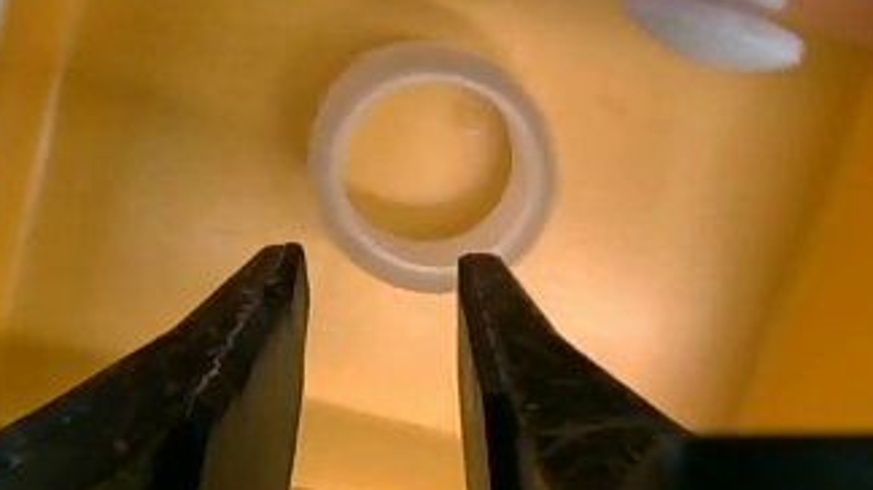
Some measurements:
Prompt: how much do we shift the wrist sideways to center the fingers on the pulled-out yellow bottom drawer at (90,57)
(a) left: 6.4 cm (b) right: 6.4 cm
Response: a

Prompt: Could you estimate how far the pulled-out yellow bottom drawer at (90,57) is from the camera?
(a) 13.1 cm (b) 22.3 cm
Response: b

